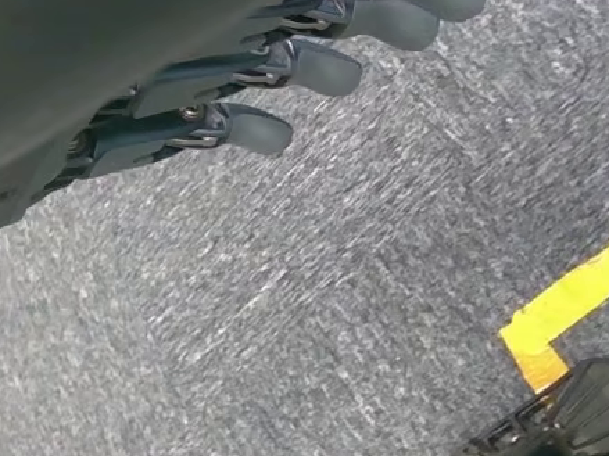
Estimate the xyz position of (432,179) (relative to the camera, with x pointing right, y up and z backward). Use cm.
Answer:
(12.0, 4.5, -55.2)

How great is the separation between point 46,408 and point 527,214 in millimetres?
580

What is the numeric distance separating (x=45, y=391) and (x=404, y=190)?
48.5 centimetres

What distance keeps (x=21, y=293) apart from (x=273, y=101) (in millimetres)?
399

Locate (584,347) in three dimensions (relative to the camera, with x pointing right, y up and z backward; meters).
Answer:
(0.231, -0.098, -0.481)

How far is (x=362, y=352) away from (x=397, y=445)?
3.43 inches

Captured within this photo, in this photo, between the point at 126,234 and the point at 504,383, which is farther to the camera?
the point at 126,234

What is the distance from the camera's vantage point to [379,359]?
55.6 cm

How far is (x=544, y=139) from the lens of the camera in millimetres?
511

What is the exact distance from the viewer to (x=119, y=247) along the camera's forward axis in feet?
2.297

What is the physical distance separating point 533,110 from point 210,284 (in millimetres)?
367

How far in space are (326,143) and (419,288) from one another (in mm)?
173

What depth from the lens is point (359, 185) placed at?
0.582 metres

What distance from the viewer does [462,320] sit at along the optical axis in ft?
1.730

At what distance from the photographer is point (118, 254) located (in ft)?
2.295

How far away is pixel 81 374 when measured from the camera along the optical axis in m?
0.706

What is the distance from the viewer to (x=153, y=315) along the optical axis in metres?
0.671

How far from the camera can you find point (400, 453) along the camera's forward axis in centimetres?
53.9

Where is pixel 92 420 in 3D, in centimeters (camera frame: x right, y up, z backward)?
(-23.5, -21.4, -69.1)
